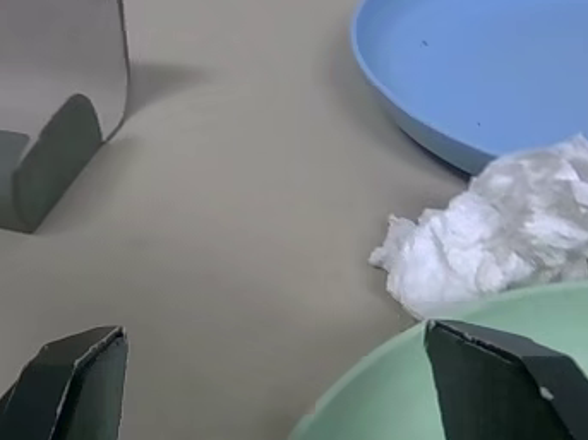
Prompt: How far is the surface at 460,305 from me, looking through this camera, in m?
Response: 0.175 meters

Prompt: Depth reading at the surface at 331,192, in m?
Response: 0.225 meters

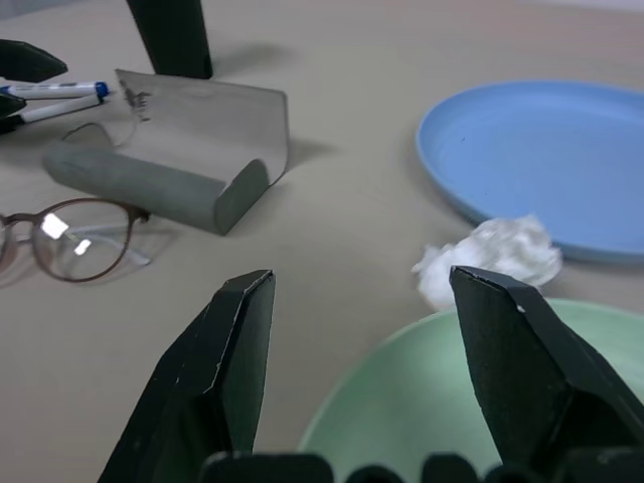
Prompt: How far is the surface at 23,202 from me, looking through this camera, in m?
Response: 0.266 meters

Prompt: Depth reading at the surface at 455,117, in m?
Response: 0.292 meters

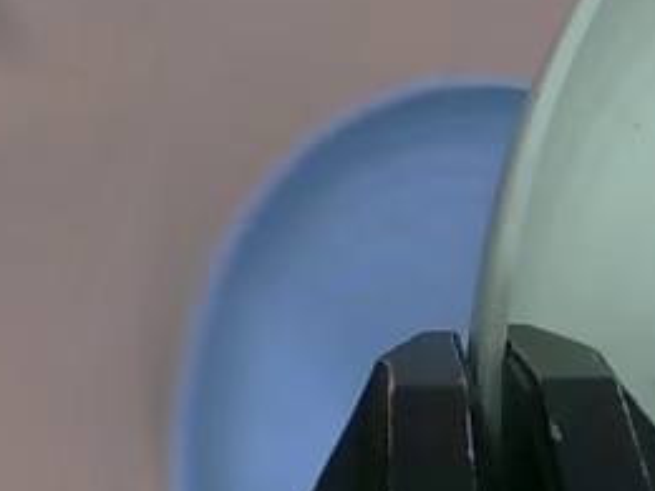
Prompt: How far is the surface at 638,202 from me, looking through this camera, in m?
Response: 0.125 meters

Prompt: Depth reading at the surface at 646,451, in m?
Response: 0.074 meters

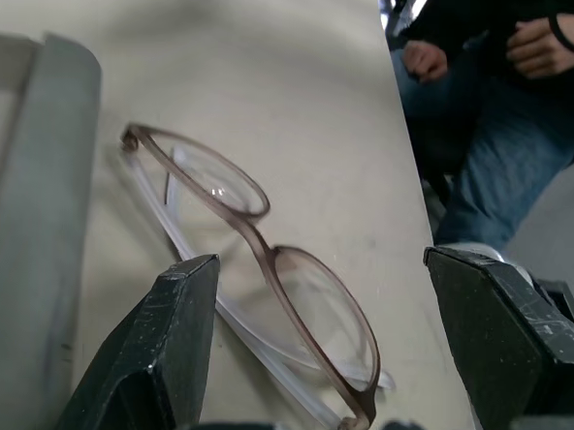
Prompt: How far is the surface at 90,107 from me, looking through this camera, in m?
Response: 0.148 meters

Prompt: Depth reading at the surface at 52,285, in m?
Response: 0.103 meters

